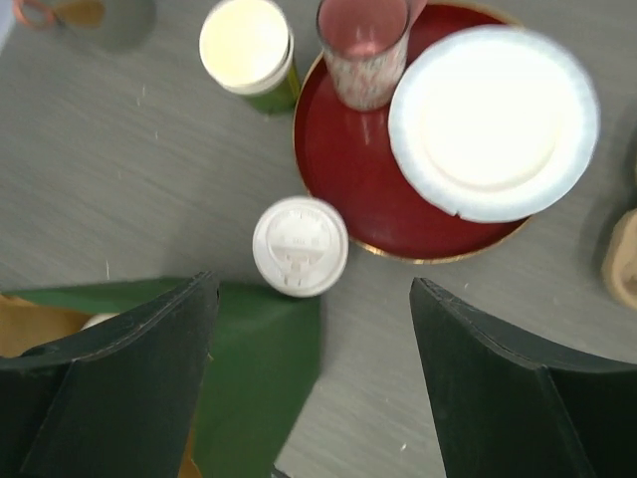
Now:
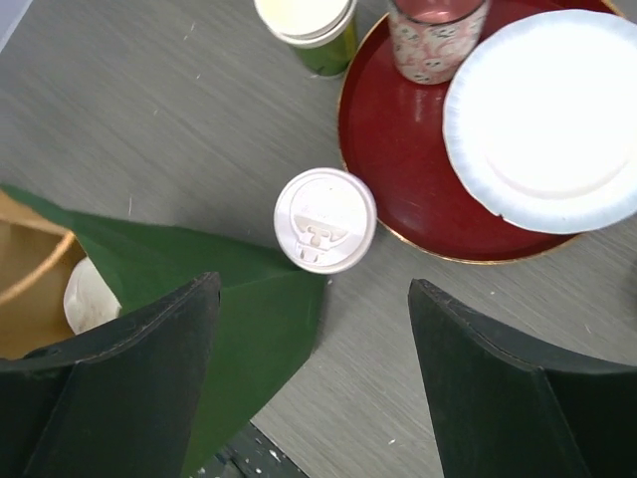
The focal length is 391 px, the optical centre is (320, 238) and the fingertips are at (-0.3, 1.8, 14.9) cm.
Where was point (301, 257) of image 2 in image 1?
[284, 283]
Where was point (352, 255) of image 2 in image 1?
[332, 273]
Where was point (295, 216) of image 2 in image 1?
[272, 248]
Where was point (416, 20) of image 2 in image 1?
[349, 56]
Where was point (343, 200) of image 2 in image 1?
[314, 225]
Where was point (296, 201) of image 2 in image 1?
[270, 234]
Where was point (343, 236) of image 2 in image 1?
[320, 257]
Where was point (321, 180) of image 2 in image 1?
[291, 211]
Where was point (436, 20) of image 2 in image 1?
[366, 54]
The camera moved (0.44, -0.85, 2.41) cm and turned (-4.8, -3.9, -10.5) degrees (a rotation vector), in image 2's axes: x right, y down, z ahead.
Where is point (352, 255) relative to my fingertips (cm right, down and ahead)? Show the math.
Same point in image 1: (332, 273)
Lens distortion: small
Corrected for the turn = (332, 273) rotated by (4.8, 3.9, 10.5) degrees = (355, 244)
Shift in y = 244 - 255 = -11 px
Pixels from centre = 244 - 238 = 6 px
Depth = (focal length * move down - pixels from centre * move ahead) / shift = (391 * (-0.85) - 6 * 2.41) / (-11) = (-332.35 - 14.46) / (-11) = -346.81 / (-11) = 31.5 cm
Right of the camera = (x - centre x) * depth / focal length = (352 - 320) * 31.5 / 391 = 2.6 cm
Down from the camera = (y - centre y) * depth / focal length = (255 - 238) * 31.5 / 391 = 1.4 cm
From the fingertips = (right, down, depth) - fingertips = (2.6, 1.4, 31.5) - (-0.3, 1.8, 14.9) = (2.9, -0.4, 16.6) cm
Between the fingers? no
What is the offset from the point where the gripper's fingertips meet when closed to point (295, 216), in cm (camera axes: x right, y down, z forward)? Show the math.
Same point in image 1: (272, 248)
Lens distortion: small
Corrected for the turn = (272, 248) rotated by (4.8, 3.9, 10.5) degrees = (301, 209)
Shift in y = 209 - 216 = -7 px, too small to triangulate
Estimated depth ≈ 33.2 cm
Right of the camera = (x - centre x) * depth / focal length = (295 - 320) * 33.2 / 391 = -2.1 cm
Down from the camera = (y - centre y) * depth / focal length = (216 - 238) * 33.2 / 391 = -1.9 cm
From the fingertips = (right, down, depth) - fingertips = (-2.1, -1.9, 33.2) - (-0.3, 1.8, 14.9) = (-1.8, -3.7, 18.3) cm
Between the fingers? no
